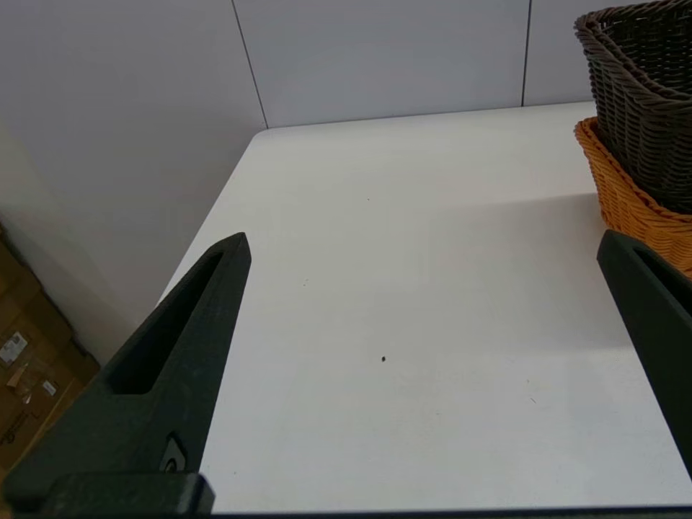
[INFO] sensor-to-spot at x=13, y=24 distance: 68.4 centimeters
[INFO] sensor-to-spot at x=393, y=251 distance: 46.5 centimeters
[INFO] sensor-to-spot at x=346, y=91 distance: 69.5 centimeters
